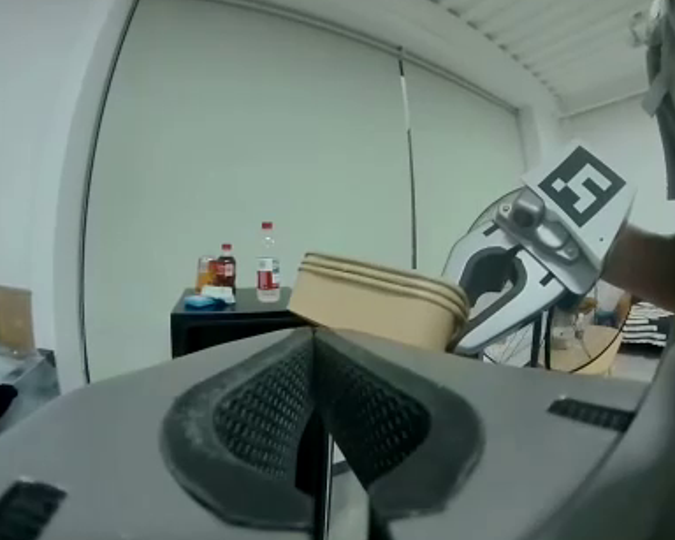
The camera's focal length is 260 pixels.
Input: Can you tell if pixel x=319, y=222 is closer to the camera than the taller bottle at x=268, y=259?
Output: No
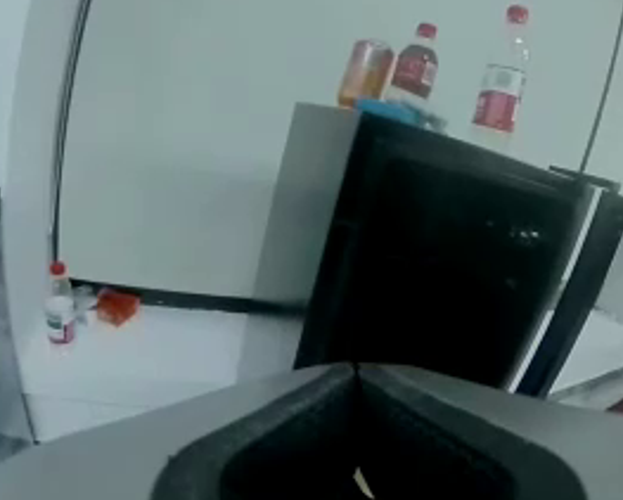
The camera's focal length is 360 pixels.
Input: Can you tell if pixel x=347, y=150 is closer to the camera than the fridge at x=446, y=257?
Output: Yes
